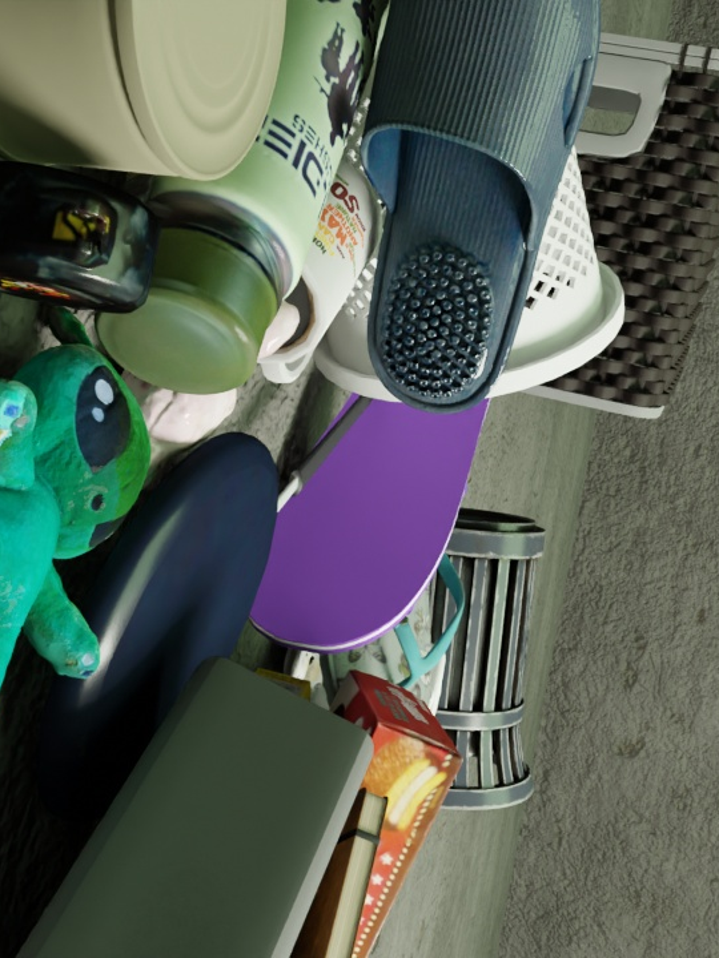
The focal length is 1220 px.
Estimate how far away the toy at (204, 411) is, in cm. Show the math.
Endpoints: (141, 407), (299, 324)
True span ≈ 8.0 cm
Span in the image = √((299 - 141)² + (407 - 324)²) = 178 px
Distance from the camera = focal length × true span / span in the image = 1220 × 8.0 / 178 = 54.8 cm
